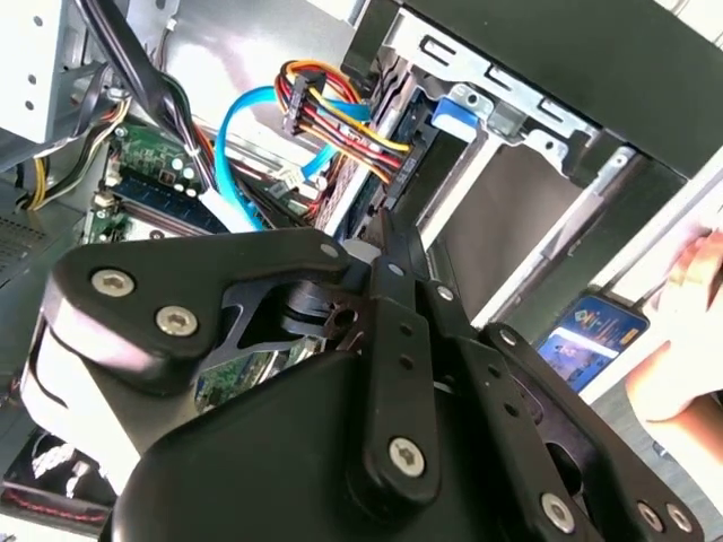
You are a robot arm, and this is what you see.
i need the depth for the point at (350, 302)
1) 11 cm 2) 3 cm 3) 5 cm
1
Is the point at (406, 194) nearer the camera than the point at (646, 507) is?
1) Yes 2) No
2
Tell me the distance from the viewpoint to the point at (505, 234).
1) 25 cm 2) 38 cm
1
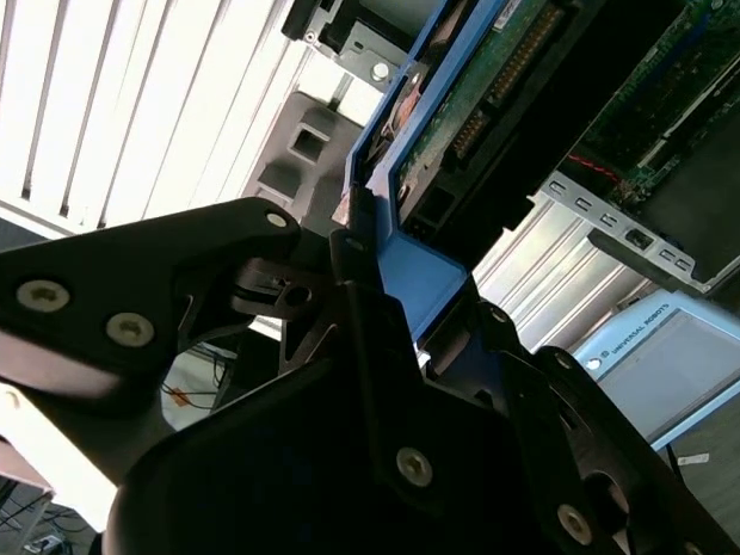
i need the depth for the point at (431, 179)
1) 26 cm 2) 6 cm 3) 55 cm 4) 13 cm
4
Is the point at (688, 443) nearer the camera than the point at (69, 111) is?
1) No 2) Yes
1
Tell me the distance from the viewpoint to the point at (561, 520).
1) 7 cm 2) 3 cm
1
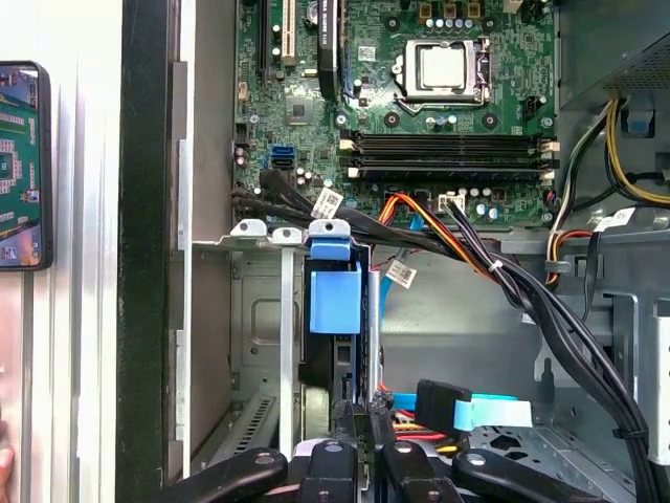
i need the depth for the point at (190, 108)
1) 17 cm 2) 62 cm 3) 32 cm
1
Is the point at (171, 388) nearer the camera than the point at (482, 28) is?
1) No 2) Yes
2
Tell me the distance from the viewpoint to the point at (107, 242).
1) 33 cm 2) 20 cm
1
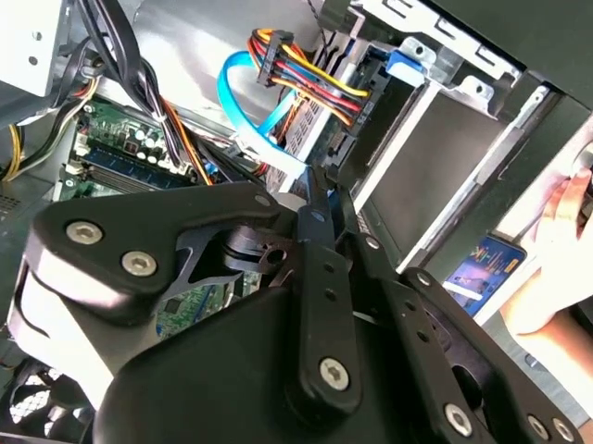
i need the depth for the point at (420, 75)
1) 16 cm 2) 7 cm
1
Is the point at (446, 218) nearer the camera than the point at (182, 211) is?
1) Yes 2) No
2
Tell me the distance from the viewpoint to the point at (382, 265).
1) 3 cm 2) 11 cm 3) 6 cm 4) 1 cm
2
